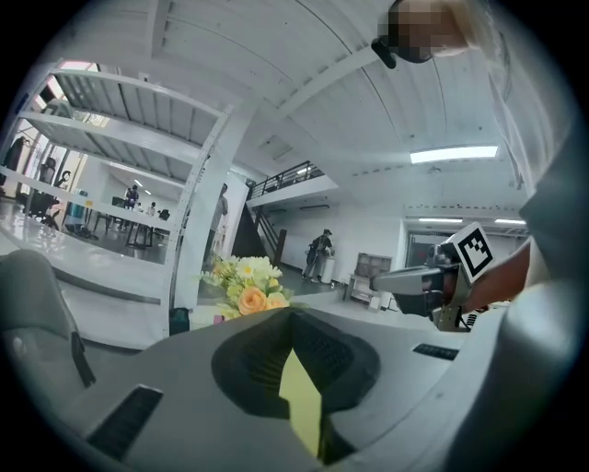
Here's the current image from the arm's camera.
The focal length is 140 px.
Q1. Would you say the spot at pixel <334, 243> is behind the spot at pixel <201, 204>, depth-wise, from the camera's view? Answer yes or no.
A1. yes

Q2. Find the depth of the spot at pixel <363, 279>.
A2. 317 centimeters

Q3. How far away from the viewer does the spot at pixel <232, 215> sit?
A3. 356 centimeters

Q4. How much more remote from the camera is the spot at pixel <354, 135> than the spot at pixel <208, 162>?
A4. 68 centimeters

Q5. How much distance lies between the spot at pixel <363, 279> and the spot at pixel <201, 204>, point to point?
A5. 359 centimeters

Q6. Depth estimate for the spot at pixel <289, 118>, please.
A6. 175 centimeters

